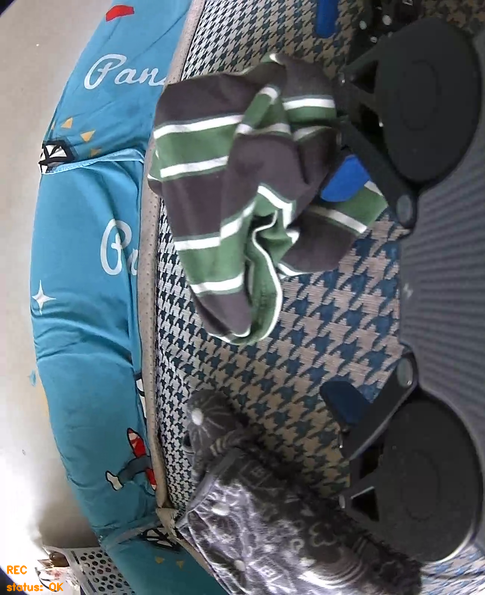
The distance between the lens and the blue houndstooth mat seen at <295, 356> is 0.22 metres.
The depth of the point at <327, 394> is 0.12 metres.
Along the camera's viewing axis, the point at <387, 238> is 0.16 metres out.
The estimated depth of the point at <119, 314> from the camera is 0.37 metres.
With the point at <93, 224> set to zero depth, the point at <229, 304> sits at -0.15 metres.
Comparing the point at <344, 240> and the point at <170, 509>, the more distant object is the point at <170, 509>.
